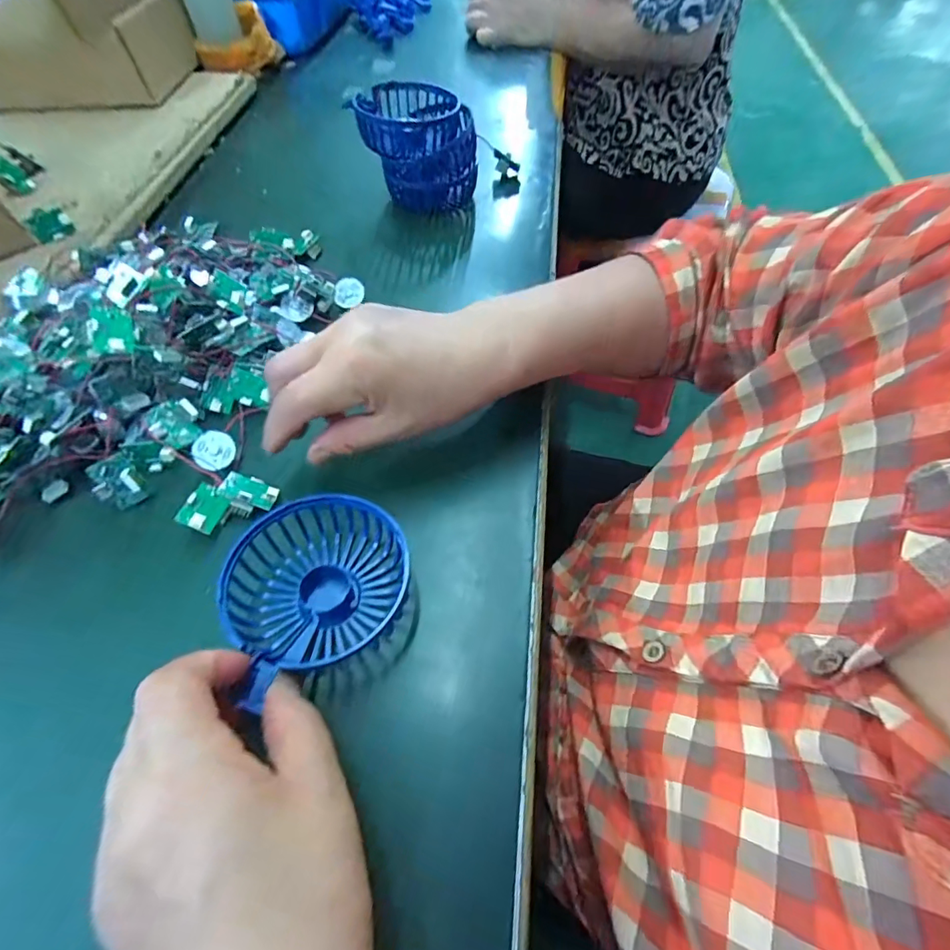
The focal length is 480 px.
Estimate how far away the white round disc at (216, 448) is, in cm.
29.7
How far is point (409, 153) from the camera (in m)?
0.401
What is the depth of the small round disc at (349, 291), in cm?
37.4
